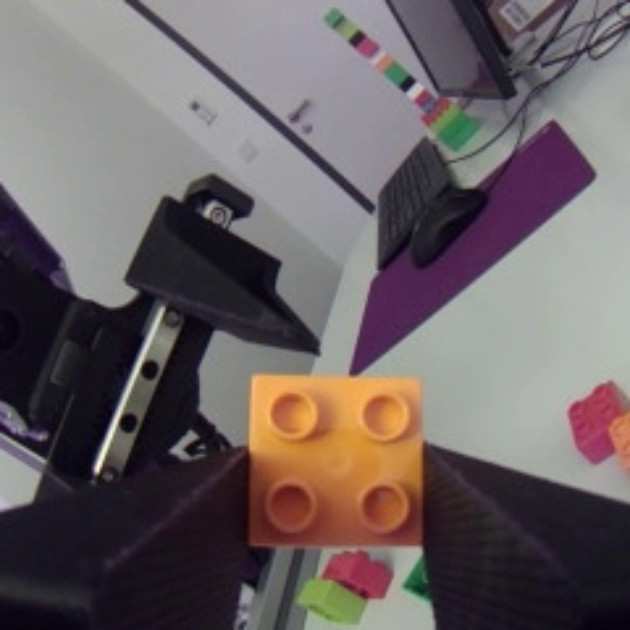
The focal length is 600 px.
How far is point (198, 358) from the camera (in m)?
0.209
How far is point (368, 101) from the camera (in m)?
2.498
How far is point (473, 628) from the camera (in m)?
0.072
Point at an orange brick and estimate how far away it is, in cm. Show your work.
Location: (334, 463)
Edge pixels: (336, 376), (336, 547)
Apparent span = 547 - 376 = 171 px
Real span ≈ 3.2 cm
Distance = focal length · real span / apparent span = 600 · 3.2 / 171 = 11.2 cm
